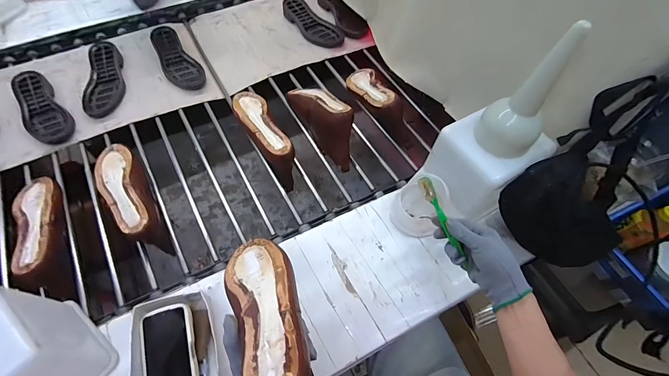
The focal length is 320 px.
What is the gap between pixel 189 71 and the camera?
2.858 feet

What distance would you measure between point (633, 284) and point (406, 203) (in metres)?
0.61

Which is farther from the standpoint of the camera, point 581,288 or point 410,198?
point 581,288

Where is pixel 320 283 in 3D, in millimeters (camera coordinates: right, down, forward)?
(-25, 168, 562)

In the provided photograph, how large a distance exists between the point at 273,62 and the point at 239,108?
239mm

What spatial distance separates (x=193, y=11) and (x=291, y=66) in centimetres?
39.6

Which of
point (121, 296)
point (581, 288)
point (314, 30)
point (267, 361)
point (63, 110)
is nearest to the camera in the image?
point (267, 361)

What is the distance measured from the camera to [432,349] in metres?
0.61

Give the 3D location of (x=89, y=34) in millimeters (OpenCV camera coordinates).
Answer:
(-715, -447, 941)

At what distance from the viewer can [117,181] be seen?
62.0 cm

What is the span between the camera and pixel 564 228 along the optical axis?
0.51 m

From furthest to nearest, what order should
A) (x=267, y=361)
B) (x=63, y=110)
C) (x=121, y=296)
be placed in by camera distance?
(x=63, y=110), (x=121, y=296), (x=267, y=361)

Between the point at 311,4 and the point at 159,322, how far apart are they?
99.2 centimetres

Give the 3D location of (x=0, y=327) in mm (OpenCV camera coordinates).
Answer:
(-386, 161, 366)

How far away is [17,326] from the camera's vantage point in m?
0.37

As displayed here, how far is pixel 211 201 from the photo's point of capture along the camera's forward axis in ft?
2.85

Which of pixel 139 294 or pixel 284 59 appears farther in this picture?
pixel 284 59

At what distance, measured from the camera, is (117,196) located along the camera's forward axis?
607 millimetres

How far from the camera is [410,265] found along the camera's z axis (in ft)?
1.92

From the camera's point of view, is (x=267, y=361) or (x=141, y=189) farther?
(x=141, y=189)

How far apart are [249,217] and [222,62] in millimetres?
447

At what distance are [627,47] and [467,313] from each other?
0.80 m

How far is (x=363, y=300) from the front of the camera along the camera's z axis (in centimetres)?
55.0
